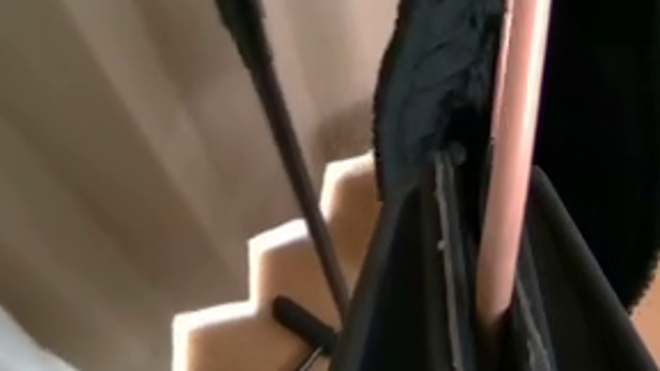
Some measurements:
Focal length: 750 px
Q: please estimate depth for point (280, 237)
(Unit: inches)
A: I'd estimate 53.0 inches.
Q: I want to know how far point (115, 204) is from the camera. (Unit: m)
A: 1.004 meters or so.
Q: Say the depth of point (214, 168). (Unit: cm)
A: Maybe 112.6 centimeters.
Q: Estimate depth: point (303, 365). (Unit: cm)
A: Estimated at 124.1 centimeters.
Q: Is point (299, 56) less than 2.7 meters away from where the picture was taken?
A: yes
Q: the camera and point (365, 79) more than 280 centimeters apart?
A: no
